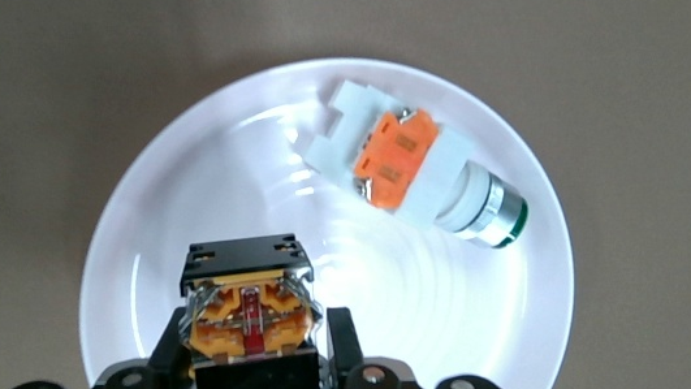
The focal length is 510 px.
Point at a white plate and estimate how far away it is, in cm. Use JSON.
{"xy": [450, 306], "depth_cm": 20.2}
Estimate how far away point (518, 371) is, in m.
0.20
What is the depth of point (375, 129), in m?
0.17
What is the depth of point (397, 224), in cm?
19.7
